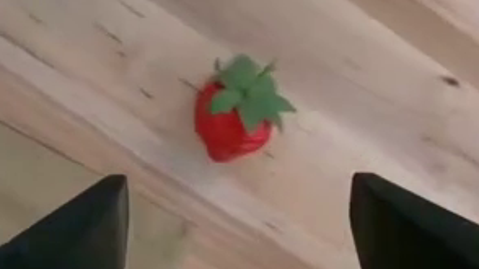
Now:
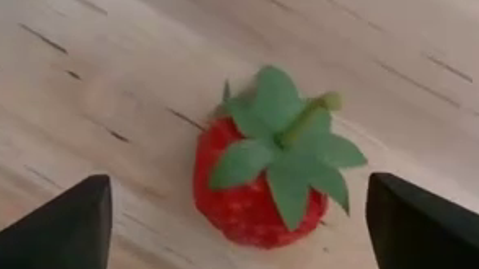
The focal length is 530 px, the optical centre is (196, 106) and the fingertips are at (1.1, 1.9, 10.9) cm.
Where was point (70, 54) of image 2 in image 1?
[122, 42]
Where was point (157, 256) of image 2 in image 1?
[166, 175]
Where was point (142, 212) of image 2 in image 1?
[158, 145]
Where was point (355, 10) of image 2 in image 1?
[293, 23]
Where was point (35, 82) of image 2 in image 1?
[98, 58]
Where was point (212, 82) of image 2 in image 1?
[208, 61]
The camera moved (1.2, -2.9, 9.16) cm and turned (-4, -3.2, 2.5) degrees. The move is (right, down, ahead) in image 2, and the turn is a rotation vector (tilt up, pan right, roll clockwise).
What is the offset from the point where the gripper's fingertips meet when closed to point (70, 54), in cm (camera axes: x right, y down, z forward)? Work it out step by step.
Same point in image 1: (122, 42)
Lens distortion: small
With the camera's turn undone = (122, 42) rotated by (4, 3.2, -2.5) degrees = (148, 7)
Parallax in x = 148 - 70 = 78 px
Pixels from centre = 148 - 196 = -48 px
Depth = (focal length * move right - pixels from centre * move ahead) / parallax = (530 * 1.2 - (-48) * 9.16) / 78 = (636 - (-439.68)) / 78 = 1075.68 / 78 = 13.8 cm
Right of the camera = (x - centre x) * depth / focal length = (70 - 196) * 13.8 / 530 = -3.3 cm
Down from the camera = (y - centre y) * depth / focal length = (54 - 106) * 13.8 / 530 = -1.4 cm
From the fingertips = (right, down, depth) - fingertips = (-3.3, -1.4, 13.8) - (1.1, 1.9, 10.9) = (-4.4, -3.3, 2.9) cm
Would the fingertips close on that exact spot? no
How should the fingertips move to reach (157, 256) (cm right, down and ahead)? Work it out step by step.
Same point in image 1: (166, 175)
Lens distortion: small
With the camera's turn undone = (166, 175) rotated by (4, 3.2, -2.5) degrees = (198, 138)
Parallax in y = 138 - 256 = -118 px
Pixels from centre = 138 - 106 = 32 px
Depth = (focal length * move down - pixels from centre * move ahead) / parallax = (530 * (-2.9) - 32 * 9.16) / (-118) = (-1537 - 293.12) / (-118) = -1830.12 / (-118) = 15.5 cm
Right of the camera = (x - centre x) * depth / focal length = (157 - 196) * 15.5 / 530 = -1.1 cm
Down from the camera = (y - centre y) * depth / focal length = (256 - 106) * 15.5 / 530 = 4.4 cm
From the fingertips = (right, down, depth) - fingertips = (-1.1, 4.4, 15.5) - (1.1, 1.9, 10.9) = (-2.2, 2.5, 4.6) cm
Would the fingertips close on that exact spot? no
